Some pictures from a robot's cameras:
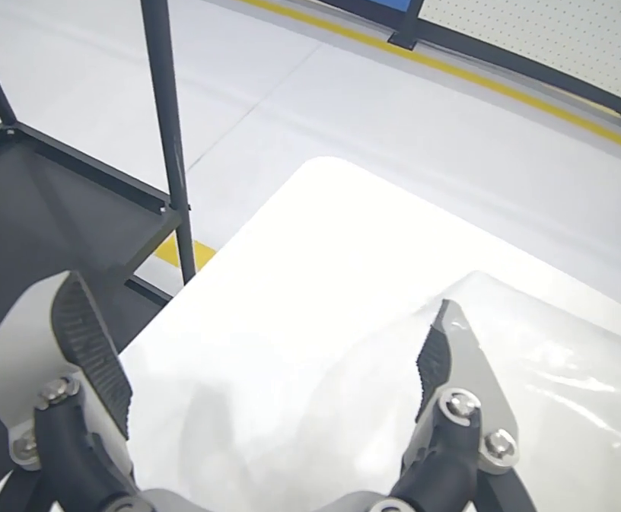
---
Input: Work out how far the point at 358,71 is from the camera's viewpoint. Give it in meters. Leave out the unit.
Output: 1.701
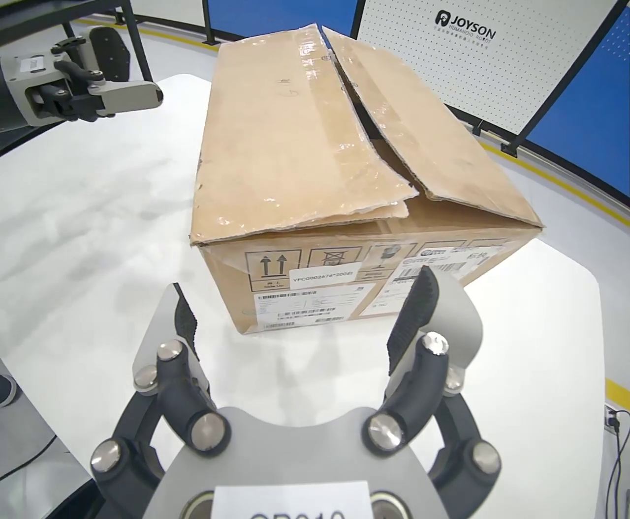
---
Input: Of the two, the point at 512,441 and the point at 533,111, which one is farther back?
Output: point at 533,111
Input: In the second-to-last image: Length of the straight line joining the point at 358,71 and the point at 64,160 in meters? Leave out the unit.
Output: 1.468
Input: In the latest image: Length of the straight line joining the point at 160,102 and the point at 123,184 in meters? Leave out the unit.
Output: 0.214
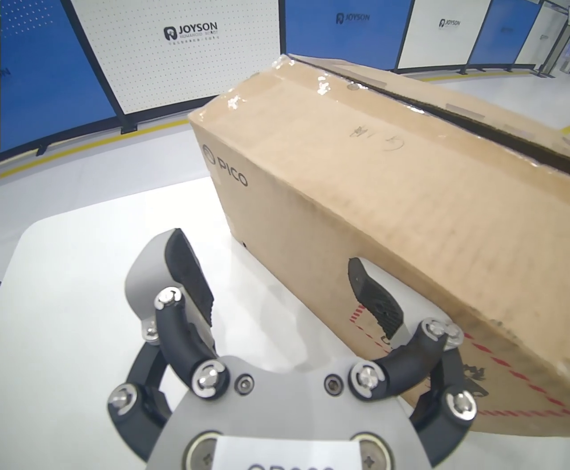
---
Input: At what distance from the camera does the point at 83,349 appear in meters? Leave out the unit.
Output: 0.213
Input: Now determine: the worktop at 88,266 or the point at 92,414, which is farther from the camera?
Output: worktop at 88,266
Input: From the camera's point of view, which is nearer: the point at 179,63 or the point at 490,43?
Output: point at 179,63
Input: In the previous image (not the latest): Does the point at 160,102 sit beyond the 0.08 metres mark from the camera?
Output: yes
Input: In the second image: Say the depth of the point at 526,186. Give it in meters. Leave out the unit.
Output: 1.576
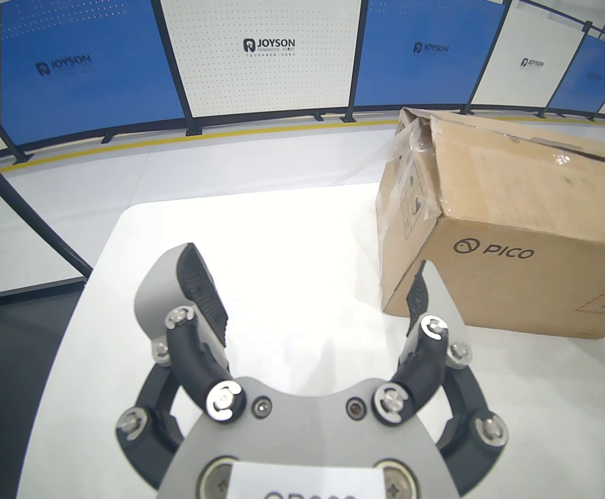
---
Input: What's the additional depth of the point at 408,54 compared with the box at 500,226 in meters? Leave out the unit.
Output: 1.786
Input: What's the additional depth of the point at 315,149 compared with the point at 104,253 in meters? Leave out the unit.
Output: 1.504
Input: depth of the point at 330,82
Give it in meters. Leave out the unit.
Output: 1.983
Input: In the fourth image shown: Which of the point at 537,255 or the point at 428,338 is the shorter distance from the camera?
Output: point at 428,338
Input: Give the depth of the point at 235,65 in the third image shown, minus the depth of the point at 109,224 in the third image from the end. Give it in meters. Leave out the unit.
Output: 1.490
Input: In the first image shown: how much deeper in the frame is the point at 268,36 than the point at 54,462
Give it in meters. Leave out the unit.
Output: 1.693
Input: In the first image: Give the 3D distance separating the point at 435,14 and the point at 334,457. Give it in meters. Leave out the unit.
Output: 2.171
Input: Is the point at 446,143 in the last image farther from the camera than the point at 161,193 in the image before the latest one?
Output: no
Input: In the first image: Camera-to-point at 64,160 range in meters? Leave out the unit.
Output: 0.537
